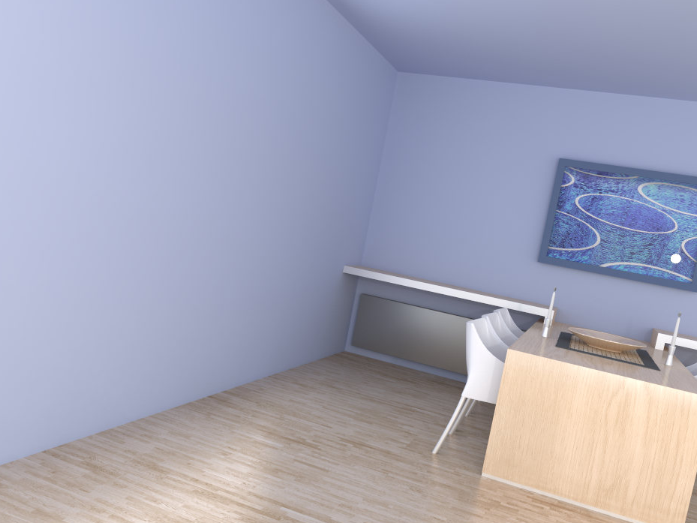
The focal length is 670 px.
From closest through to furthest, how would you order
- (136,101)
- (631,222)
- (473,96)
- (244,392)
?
(136,101), (244,392), (631,222), (473,96)

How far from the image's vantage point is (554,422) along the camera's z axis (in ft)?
11.6

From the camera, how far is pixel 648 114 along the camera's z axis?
5530mm

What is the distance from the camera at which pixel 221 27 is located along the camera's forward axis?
11.5ft

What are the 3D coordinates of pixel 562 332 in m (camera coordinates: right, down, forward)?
(1.57, 0.52, 4.92)

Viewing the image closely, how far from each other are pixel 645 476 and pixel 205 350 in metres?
2.50

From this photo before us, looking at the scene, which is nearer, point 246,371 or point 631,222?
point 246,371

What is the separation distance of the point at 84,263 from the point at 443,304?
381 cm

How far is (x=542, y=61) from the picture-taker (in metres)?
5.11

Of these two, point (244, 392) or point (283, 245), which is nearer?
point (244, 392)

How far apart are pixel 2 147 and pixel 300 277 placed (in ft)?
9.50

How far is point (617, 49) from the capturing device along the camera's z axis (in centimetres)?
451

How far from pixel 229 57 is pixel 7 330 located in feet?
6.13

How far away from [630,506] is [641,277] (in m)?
2.54

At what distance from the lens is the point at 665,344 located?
5.47 m

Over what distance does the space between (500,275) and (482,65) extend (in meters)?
1.80

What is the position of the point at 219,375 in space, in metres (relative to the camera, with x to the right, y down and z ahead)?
(-0.82, 0.73, 4.22)

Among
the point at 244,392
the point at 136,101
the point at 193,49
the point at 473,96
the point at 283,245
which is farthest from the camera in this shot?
the point at 473,96

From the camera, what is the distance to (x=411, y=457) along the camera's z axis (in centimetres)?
373

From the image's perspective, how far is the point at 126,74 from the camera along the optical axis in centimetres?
291

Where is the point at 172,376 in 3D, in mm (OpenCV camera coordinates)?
(-990, 645, 3715)

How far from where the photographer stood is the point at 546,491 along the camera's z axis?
3534 millimetres

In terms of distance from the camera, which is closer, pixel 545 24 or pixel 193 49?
pixel 193 49
